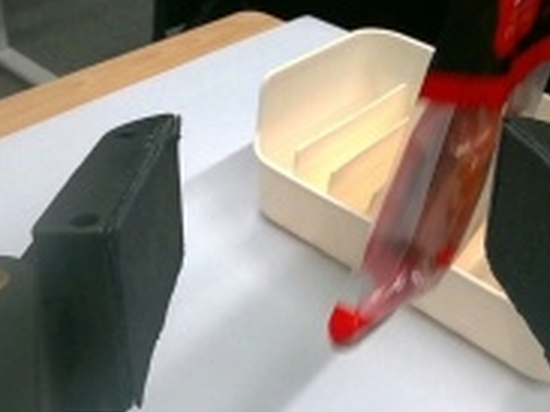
Operator: How far off is the spot at (133, 320) from whoever took this picture? No need to be exact. Tell me briefly.
Robot: It's 83 millimetres away.
Operator: Along the viewing direction, how far away is the dangling packet @ (443, 181)? No need to be exact. Tell me briefly.
Robot: About 175 millimetres from the camera.
Operator: I want the one farther from the camera, the spot at (61, 1) or the spot at (97, 227). Tell me briefly.
Robot: The spot at (61, 1) is the farther one.
Operator: how far past the tray @ (323, 106) is the spot at (46, 19), depth-wise
No need to be exact. Tell me briefly.
Robot: Around 1693 millimetres, I think.
Operator: Estimate the distance from the camera to the spot at (329, 100). No need to be exact. Tell me briefly.
Robot: Roughly 448 millimetres from the viewpoint.
Operator: I'm trying to figure out how much farther back the spot at (503, 97) is than the spot at (4, 320). Any idea? No need to be exact. Tell me briefly.
Robot: By about 105 millimetres.
Operator: How far is the dangling packet @ (443, 181) to the tray @ (323, 106)? No need to be exact. Tell me briefly.
Robot: Straight line: 276 millimetres.
